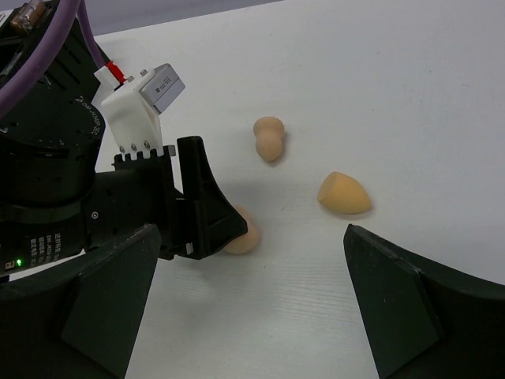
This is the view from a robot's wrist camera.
**Question:** Give me the side offset to the orange wedge-cut sponge at [343, 194], measured from the fingertips. Tell me briefly.
**Answer:** Estimate: 9.1 cm to the right.

**Question:** The gripper must shift which way to line up with the gourd-shaped peach sponge at [269, 139], left or right? Tell me briefly.
**Answer:** Right, that's it.

**Question:** If we only count the gripper's forward direction, how far is the gourd-shaped peach sponge at [269, 139] from the fingertips? Tell me briefly.
**Answer:** 20.4 cm from the fingertips.

